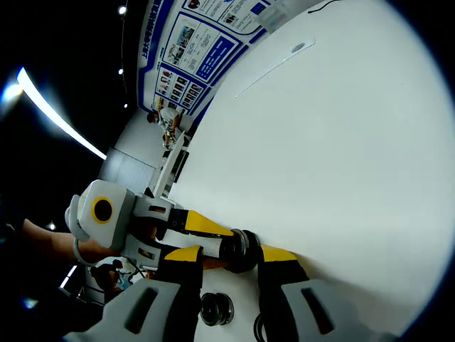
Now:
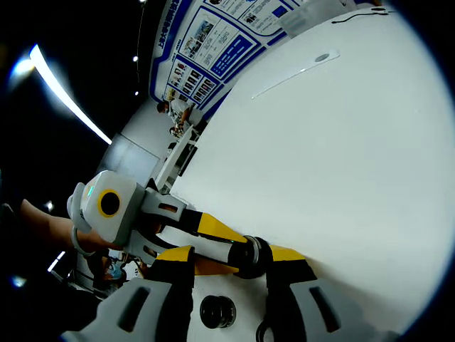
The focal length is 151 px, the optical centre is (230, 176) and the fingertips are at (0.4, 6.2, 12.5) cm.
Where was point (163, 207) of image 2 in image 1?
[153, 209]
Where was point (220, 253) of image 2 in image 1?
[211, 249]
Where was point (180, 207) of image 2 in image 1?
[168, 208]
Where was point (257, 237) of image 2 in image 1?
[245, 230]
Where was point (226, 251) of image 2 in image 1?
[217, 247]
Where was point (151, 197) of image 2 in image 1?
[141, 201]
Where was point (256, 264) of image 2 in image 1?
[244, 256]
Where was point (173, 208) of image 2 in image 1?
[162, 209]
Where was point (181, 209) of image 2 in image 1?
[169, 209]
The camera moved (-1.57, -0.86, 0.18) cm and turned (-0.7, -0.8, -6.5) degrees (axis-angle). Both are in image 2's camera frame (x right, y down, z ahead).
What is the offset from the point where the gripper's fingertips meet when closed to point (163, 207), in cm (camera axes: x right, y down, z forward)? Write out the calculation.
Same point in image 1: (153, 209)
Lens distortion: too large to triangulate
Estimated depth ≈ 14.8 cm
Right of the camera ≈ -7.2 cm
Down from the camera ≈ 3.4 cm
From the fingertips = (right, down, depth) - fingertips = (-7.2, 3.4, 14.8) - (0.4, 6.2, 12.5) = (-7.6, -2.8, 2.3) cm
Between the fingers? no
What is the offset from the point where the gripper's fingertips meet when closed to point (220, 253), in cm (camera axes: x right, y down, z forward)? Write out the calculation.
Same point in image 1: (211, 249)
Lens distortion: too large to triangulate
Estimated depth ≈ 17.9 cm
Right of the camera ≈ -1.4 cm
Down from the camera ≈ 10.1 cm
From the fingertips = (right, down, depth) - fingertips = (-1.4, 10.1, 17.9) - (0.4, 6.2, 12.5) = (-1.8, 3.9, 5.4) cm
Between the fingers? no
